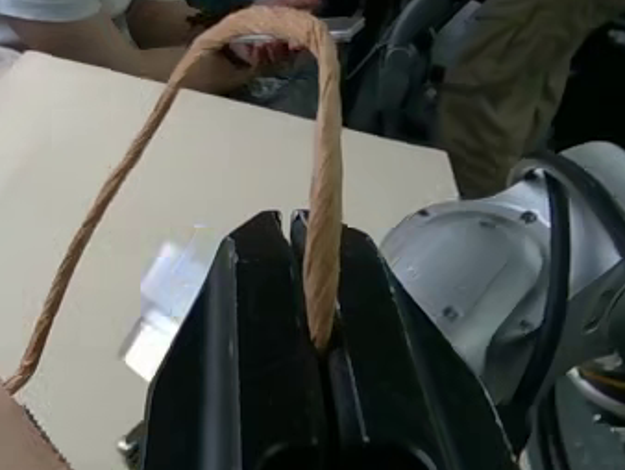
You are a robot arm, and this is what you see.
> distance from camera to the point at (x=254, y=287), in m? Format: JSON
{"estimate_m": 0.073}
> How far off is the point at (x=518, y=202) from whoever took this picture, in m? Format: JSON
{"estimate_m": 0.242}
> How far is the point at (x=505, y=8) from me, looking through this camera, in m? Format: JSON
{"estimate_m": 1.439}
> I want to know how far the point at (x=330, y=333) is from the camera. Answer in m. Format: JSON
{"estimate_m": 0.069}
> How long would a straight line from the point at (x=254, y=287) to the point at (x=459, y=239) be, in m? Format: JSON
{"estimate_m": 0.164}
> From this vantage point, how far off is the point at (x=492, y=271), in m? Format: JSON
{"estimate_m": 0.221}
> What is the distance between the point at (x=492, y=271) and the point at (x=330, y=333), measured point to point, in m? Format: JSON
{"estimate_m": 0.160}
